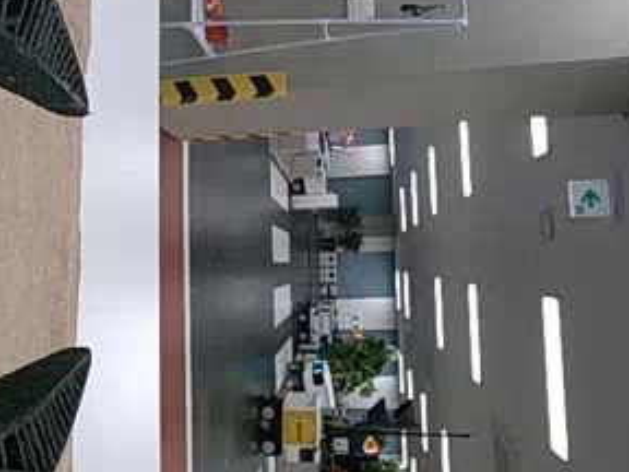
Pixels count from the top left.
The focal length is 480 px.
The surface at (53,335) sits 38 centimeters from the camera.
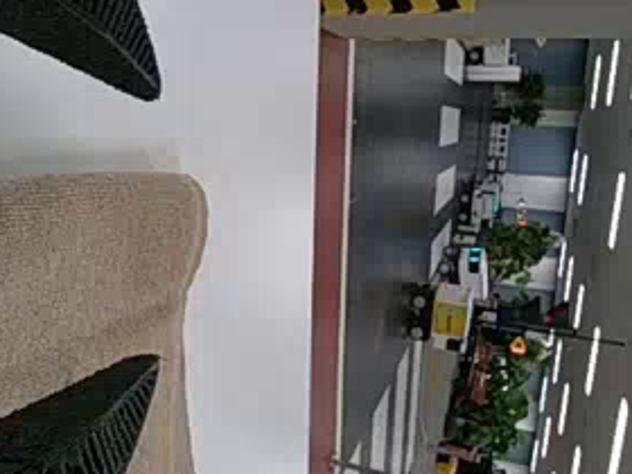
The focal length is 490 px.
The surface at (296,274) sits 53 centimeters from the camera.
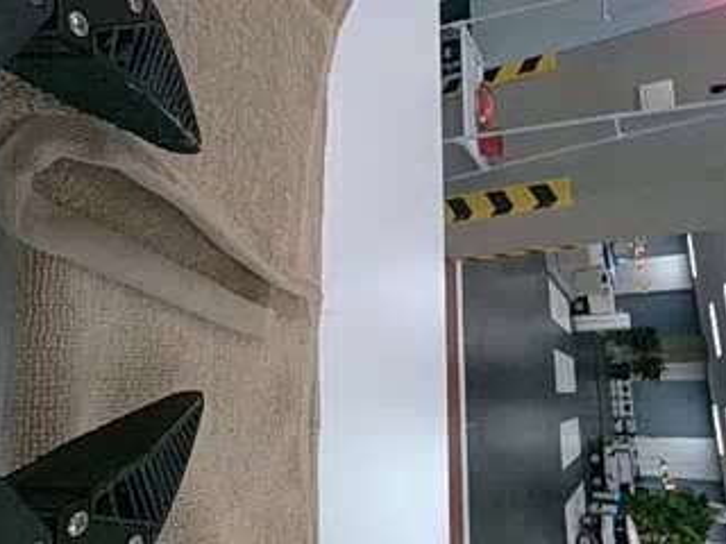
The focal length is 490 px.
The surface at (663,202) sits 203 centimeters from the camera.
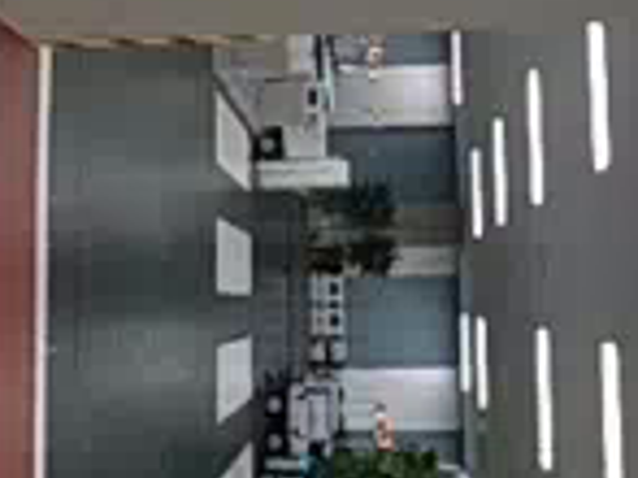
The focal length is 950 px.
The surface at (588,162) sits 699 centimeters from the camera.
